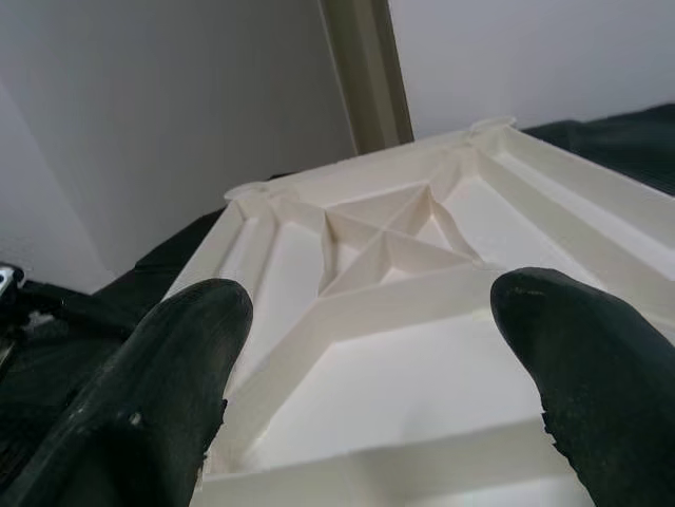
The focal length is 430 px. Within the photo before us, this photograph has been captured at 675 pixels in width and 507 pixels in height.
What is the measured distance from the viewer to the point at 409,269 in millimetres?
296

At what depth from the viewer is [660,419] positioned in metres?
0.057

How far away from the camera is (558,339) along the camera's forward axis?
78 millimetres

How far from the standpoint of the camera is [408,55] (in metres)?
0.574

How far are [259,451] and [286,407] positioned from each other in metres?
0.025

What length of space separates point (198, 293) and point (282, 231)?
0.353 m

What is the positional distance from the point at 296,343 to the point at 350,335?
0.032 meters

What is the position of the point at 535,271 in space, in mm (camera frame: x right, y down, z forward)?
(42, 5, 90)

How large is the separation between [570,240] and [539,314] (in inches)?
7.92

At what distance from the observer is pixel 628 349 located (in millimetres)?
64

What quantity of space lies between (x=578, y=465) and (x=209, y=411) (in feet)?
0.216

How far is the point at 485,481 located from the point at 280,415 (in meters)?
0.103

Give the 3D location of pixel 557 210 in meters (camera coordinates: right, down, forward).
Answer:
(0.144, -0.024, 0.277)

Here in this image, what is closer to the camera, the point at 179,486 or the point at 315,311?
the point at 179,486

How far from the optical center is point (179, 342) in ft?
0.224

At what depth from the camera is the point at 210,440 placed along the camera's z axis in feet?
0.259

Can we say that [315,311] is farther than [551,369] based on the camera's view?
Yes

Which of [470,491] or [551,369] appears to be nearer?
[551,369]

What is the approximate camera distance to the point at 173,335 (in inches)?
2.69

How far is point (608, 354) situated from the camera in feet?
0.215

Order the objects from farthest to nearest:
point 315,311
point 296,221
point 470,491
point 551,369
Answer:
point 296,221, point 315,311, point 470,491, point 551,369

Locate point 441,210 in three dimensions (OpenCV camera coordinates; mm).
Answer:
(83, -29, 337)

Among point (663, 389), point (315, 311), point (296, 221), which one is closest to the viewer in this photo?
point (663, 389)
